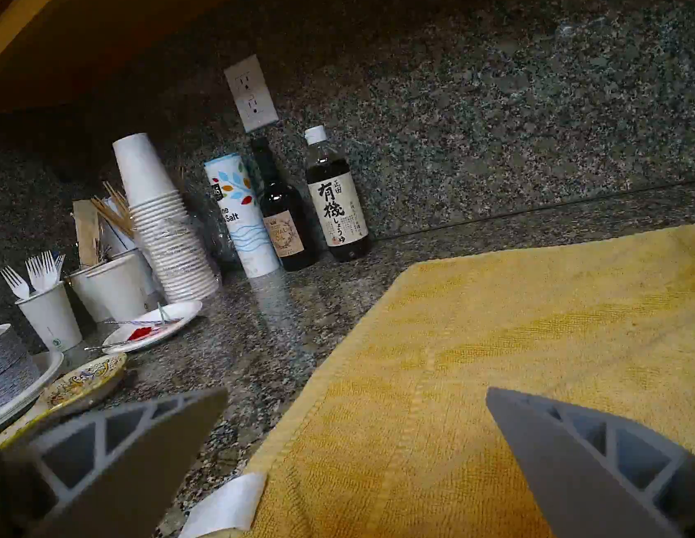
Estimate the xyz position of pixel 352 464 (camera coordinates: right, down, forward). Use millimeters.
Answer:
(3, 110, 218)

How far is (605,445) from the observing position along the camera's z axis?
0.070 m

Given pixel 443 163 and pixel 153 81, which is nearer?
pixel 443 163

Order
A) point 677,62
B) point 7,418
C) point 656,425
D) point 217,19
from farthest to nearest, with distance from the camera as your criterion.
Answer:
point 217,19 > point 677,62 > point 7,418 > point 656,425

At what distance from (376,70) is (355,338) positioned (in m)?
0.426

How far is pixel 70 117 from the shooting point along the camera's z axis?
0.797m

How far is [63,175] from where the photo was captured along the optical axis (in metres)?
0.774

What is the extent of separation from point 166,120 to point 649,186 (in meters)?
0.817

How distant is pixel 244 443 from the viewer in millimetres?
272

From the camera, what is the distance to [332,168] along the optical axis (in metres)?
0.589

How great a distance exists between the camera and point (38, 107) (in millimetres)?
731

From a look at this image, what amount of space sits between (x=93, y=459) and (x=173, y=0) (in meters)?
0.690

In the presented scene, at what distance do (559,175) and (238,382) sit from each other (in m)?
0.511

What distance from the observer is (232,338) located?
46.9 cm

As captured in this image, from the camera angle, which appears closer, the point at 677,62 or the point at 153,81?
the point at 677,62

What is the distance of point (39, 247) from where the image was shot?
707mm

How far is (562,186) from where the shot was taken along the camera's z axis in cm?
56.0

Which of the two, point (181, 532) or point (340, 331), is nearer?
point (181, 532)

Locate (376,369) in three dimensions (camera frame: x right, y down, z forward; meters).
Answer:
(0.023, 0.077, 0.305)

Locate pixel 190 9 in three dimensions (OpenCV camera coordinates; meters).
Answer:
(-0.253, -0.421, 0.604)

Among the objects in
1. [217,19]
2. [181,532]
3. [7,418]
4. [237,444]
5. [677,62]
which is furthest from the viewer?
[217,19]

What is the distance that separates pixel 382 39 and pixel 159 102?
1.434 ft

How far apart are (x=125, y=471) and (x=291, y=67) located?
664mm
